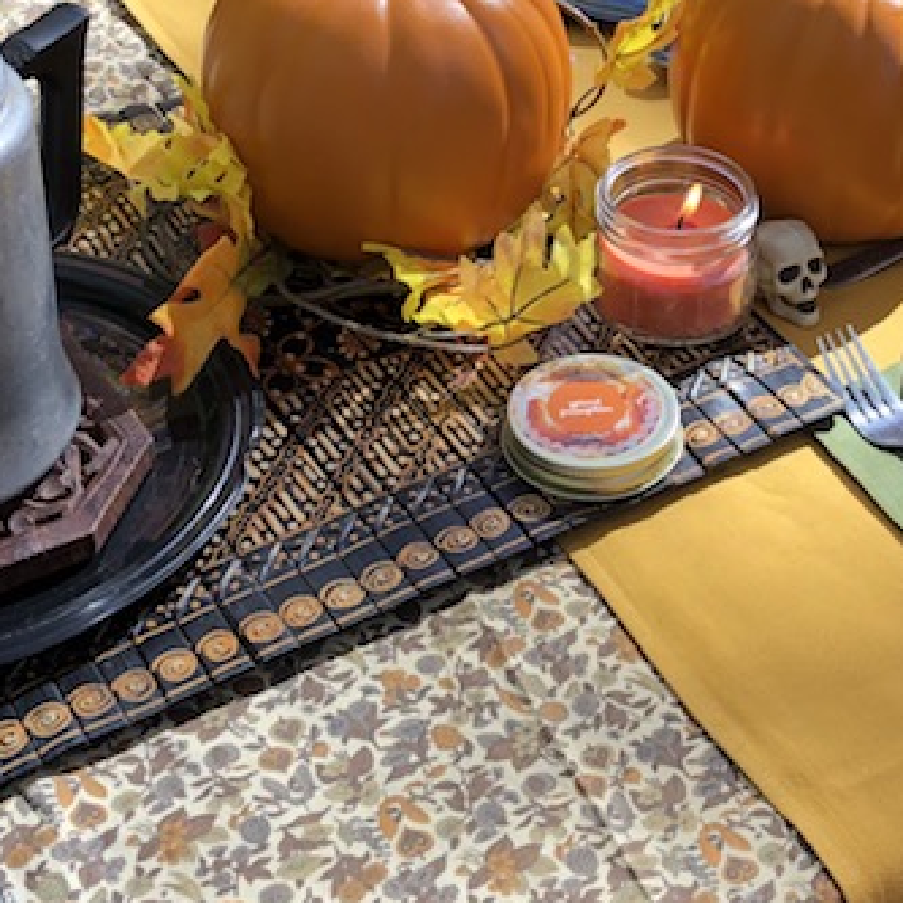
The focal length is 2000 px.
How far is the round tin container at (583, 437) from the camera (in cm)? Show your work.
Edge pixels: (503, 429), (684, 429)
Real span ≈ 10.8 cm
Span in pixels = 684 − 503 = 181 px
Distance = focal length × real span / span in pixels = 2000 × 10.8 / 181 = 119.3 cm
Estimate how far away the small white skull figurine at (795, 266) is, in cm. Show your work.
Edge pixels: (793, 219), (793, 324)
Real span ≈ 6.8 cm
Span in pixels = 324 − 219 = 105 px
Distance = focal length × real span / span in pixels = 2000 × 6.8 / 105 = 129.5 cm
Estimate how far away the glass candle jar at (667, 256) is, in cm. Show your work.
Edge pixels: (676, 142), (676, 347)
Real span ≈ 13.1 cm
Span in pixels = 347 − 142 = 205 px
Distance = focal length × real span / span in pixels = 2000 × 13.1 / 205 = 127.8 cm
